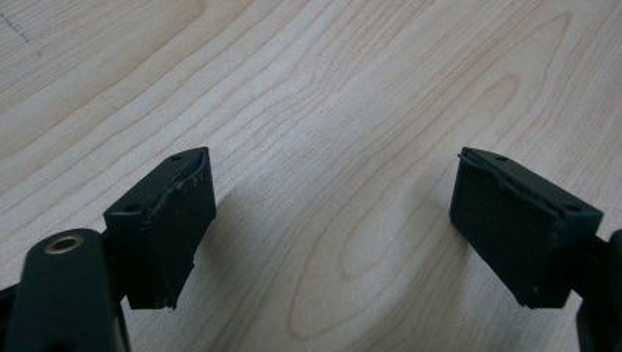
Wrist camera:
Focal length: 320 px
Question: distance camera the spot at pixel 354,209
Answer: Roughly 10.0 cm.

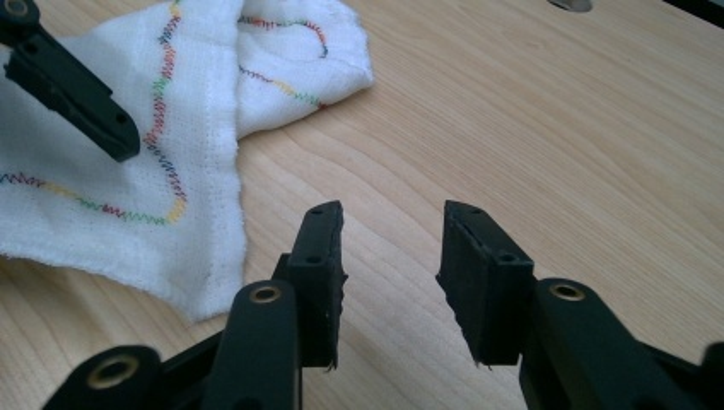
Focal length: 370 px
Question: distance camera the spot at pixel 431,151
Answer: Roughly 19.3 cm.

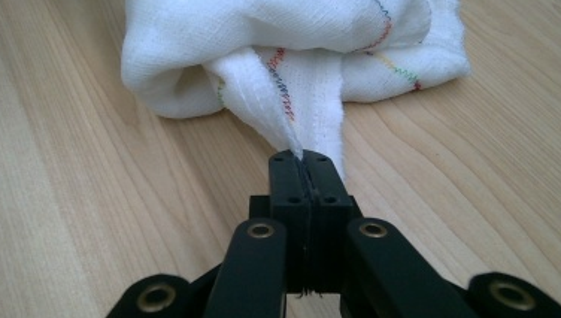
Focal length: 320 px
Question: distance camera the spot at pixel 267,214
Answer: Roughly 8.6 cm.

